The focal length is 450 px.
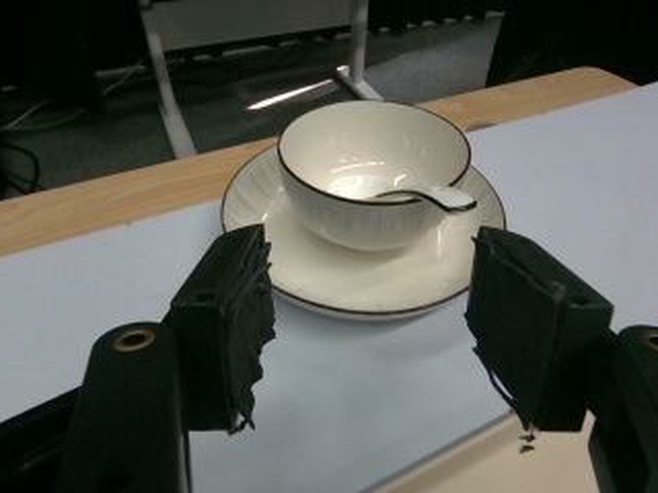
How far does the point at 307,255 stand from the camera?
290 mm

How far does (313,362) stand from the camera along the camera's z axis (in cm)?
24.3

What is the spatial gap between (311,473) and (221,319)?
159mm

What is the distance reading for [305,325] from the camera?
259 mm

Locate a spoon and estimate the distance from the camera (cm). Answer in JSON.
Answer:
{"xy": [428, 196], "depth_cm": 20.9}

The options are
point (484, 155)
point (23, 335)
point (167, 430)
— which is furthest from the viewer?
point (484, 155)

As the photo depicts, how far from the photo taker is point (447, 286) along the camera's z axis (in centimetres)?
26.4

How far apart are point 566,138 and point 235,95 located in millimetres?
1578

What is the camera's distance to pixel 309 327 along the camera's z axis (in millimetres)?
259

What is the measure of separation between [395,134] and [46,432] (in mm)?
276

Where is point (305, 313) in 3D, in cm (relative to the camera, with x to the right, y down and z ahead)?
(-1.4, 4.0, 26.6)

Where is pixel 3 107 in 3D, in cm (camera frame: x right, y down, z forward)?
(-122.1, -52.0, 165.9)

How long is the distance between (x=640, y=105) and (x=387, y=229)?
1.278 feet

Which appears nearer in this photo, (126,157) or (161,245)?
(161,245)

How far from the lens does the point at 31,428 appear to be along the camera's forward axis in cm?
6.3

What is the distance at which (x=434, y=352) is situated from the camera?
0.248 meters

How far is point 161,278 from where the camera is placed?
28.3 centimetres

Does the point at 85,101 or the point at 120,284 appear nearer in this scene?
the point at 120,284
